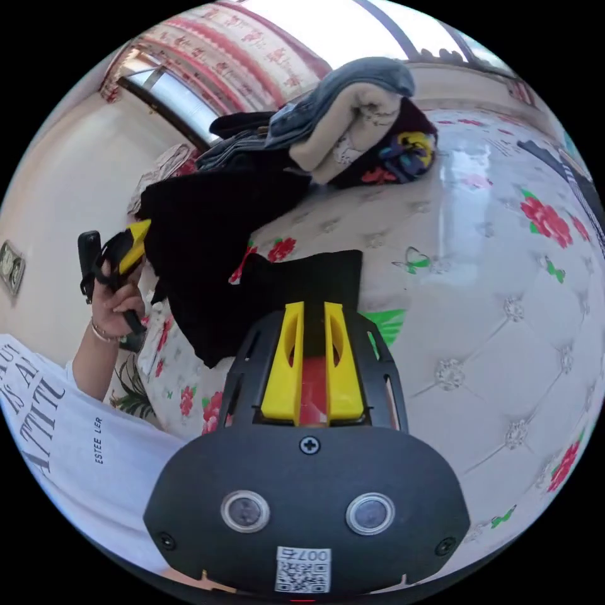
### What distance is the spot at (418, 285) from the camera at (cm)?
22.4

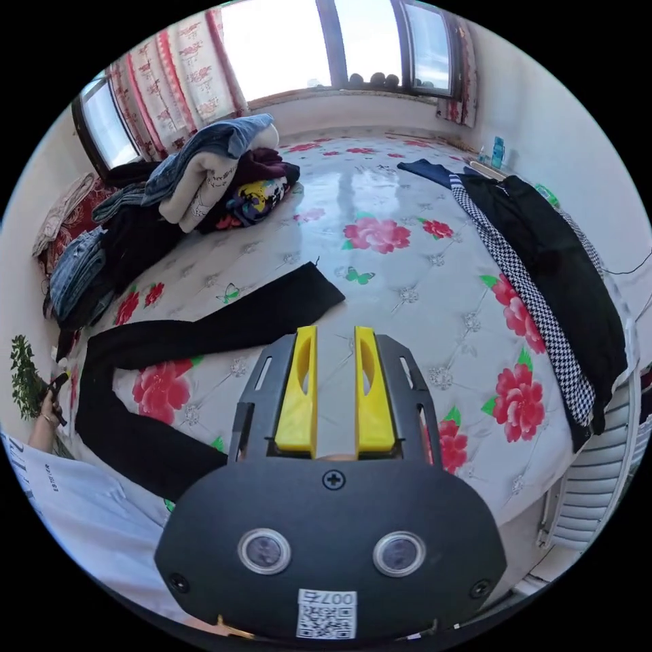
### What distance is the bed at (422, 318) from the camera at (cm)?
31.0

